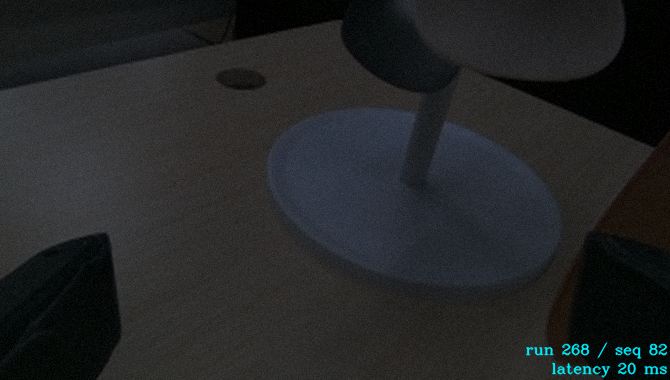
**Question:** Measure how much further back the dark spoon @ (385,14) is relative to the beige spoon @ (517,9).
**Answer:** 1.8 inches.

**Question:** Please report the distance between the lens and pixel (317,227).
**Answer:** 11.5 inches.

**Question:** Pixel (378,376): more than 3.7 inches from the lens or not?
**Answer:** Yes.

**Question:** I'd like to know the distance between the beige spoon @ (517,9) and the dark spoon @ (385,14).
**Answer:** 2.8 inches.

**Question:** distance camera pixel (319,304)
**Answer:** 10.2 inches.

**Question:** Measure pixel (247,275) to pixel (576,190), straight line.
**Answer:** 11.0 inches.

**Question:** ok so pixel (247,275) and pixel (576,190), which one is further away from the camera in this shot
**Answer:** Pixel (576,190).

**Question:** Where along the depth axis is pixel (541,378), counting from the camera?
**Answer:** 9.6 inches.

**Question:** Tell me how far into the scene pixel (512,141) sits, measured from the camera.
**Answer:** 17.7 inches.

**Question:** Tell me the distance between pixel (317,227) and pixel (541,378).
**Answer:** 5.7 inches.

